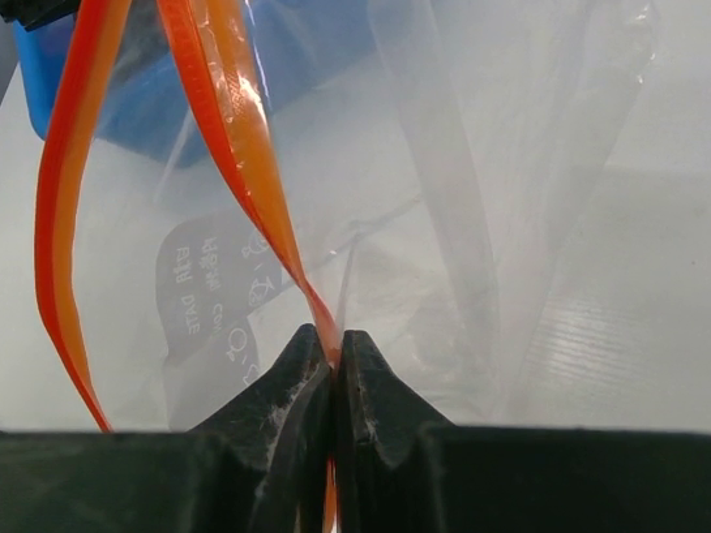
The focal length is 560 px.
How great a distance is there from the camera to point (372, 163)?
0.424 m

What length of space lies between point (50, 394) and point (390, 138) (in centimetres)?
36.8

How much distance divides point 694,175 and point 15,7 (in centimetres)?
43.4

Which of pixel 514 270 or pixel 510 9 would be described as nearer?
pixel 514 270

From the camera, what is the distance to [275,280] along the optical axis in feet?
1.417

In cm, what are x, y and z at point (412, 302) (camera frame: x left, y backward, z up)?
(-3.7, -36.3, -2.3)

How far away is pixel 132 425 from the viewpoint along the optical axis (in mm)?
461

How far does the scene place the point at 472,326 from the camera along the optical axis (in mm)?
356

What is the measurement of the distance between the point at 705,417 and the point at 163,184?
43.1cm

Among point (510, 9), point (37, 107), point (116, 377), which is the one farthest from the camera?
point (116, 377)

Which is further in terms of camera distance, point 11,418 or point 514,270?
point 11,418

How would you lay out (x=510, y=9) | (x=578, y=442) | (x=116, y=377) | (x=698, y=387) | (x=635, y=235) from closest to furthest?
(x=578, y=442) < (x=698, y=387) < (x=635, y=235) < (x=510, y=9) < (x=116, y=377)

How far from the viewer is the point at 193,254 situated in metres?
0.467

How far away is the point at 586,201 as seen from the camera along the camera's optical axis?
0.377 meters

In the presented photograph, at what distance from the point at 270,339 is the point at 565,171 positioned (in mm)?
243

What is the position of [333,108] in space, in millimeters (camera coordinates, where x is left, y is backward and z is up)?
(18, -440, 123)

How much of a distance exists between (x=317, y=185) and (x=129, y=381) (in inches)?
9.09

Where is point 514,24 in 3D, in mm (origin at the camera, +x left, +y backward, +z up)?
(-121, -431, 185)

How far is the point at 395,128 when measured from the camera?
0.426 metres

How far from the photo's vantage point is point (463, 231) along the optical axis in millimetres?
386

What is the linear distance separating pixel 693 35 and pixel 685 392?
239 millimetres

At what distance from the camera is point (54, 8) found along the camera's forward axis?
33.6 centimetres

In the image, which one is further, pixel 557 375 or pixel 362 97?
pixel 362 97
